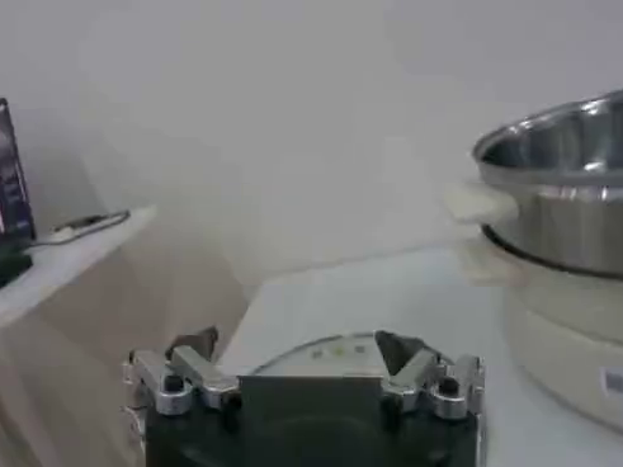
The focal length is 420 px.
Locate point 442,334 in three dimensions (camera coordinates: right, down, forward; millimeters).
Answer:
(160, 125, 530)

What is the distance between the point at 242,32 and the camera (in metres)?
0.696

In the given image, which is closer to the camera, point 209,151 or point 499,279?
point 499,279

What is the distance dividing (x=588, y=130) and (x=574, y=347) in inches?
9.86

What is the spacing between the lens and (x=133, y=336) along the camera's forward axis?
1.007 m

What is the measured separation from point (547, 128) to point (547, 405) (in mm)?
284

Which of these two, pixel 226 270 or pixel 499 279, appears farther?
pixel 226 270

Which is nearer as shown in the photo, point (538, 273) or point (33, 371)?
point (538, 273)

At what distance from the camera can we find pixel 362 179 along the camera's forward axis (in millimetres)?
747

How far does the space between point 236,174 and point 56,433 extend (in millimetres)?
1070

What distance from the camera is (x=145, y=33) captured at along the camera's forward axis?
28.79 inches

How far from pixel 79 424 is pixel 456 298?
3.841 ft

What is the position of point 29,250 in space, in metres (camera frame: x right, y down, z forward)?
(-0.464, 0.028, 0.650)

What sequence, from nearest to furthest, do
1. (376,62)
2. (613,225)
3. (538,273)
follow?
1. (613,225)
2. (538,273)
3. (376,62)

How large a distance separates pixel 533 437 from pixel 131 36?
83.1 centimetres

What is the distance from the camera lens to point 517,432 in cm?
38.0

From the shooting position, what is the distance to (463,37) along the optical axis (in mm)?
634

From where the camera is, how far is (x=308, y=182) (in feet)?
2.523

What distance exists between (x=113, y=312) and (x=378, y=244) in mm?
668

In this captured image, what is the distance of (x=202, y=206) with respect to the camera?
0.834 m

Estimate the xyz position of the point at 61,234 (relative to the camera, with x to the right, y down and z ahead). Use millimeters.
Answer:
(-443, 1, 705)

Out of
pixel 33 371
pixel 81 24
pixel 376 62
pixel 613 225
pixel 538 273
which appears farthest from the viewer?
pixel 33 371

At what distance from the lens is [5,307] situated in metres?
0.422
